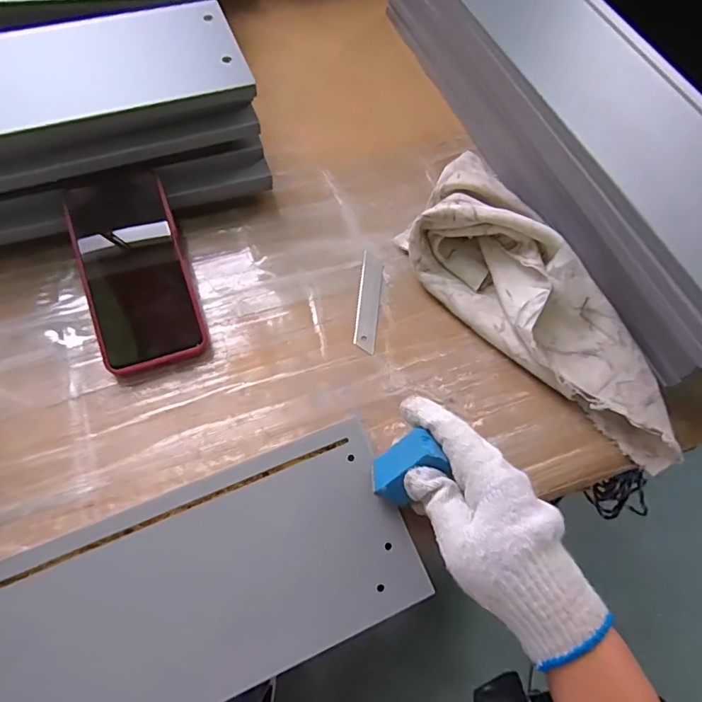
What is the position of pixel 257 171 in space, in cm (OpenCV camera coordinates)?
(-8.7, -16.8, 45.9)

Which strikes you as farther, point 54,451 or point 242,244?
point 242,244

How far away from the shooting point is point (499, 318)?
416mm

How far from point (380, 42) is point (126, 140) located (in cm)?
38.6

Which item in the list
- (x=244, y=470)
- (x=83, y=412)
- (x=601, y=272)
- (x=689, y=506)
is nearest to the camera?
(x=244, y=470)

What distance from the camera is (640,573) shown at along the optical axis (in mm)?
1269

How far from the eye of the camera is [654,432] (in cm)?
35.9

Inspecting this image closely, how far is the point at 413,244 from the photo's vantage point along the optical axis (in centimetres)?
42.8

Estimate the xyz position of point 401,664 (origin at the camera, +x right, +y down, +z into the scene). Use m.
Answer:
(0.103, 0.639, 0.998)

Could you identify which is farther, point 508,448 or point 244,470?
point 508,448

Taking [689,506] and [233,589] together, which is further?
[689,506]

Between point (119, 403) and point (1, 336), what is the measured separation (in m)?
0.12

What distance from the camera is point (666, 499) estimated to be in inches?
50.25

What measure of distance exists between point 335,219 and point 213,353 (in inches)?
7.10

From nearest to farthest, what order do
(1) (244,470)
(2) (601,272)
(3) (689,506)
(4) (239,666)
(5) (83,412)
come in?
(4) (239,666), (1) (244,470), (5) (83,412), (2) (601,272), (3) (689,506)

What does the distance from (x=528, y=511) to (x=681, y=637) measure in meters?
1.34

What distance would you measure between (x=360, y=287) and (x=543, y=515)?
0.24m

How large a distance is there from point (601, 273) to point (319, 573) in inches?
13.15

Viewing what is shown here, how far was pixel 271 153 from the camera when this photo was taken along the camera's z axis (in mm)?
526

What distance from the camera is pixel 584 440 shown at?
0.39 metres

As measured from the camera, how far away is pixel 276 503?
0.34m

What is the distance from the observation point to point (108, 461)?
0.36 meters

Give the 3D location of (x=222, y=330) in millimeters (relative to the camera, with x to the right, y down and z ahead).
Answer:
(-107, -17, 410)
